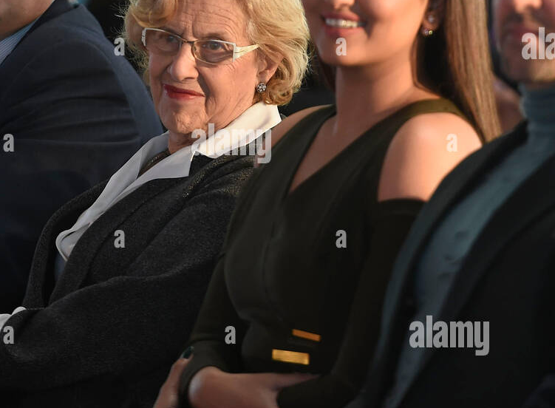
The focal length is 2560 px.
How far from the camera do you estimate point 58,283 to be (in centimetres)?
475

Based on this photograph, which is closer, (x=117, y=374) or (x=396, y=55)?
(x=396, y=55)

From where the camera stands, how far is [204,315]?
4211 mm

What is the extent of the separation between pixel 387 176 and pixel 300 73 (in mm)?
1417

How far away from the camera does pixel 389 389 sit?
11.6 ft

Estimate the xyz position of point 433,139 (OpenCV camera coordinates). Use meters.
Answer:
(0.22, -0.09, 3.61)

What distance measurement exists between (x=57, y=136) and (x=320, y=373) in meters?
1.76

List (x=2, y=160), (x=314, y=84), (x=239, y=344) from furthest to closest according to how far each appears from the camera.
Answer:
(x=314, y=84)
(x=2, y=160)
(x=239, y=344)

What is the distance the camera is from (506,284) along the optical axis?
327 cm

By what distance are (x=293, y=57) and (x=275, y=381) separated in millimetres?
1231

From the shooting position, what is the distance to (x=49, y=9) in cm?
590

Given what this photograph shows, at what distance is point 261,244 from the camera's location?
154 inches

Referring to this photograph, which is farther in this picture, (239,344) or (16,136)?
(16,136)

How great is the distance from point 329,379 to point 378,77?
48cm

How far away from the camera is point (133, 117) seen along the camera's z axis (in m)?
5.58

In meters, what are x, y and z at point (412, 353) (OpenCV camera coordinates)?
(0.18, 0.20, 3.46)

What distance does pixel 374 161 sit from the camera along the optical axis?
3671 mm

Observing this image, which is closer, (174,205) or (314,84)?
(174,205)

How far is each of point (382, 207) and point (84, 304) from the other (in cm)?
101

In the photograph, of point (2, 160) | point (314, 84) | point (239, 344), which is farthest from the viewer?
point (314, 84)

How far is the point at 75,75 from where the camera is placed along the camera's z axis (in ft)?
18.1

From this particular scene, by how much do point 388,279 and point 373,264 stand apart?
0.03 meters

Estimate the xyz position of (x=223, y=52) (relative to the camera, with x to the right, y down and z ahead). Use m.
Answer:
(-0.10, -0.28, 4.77)
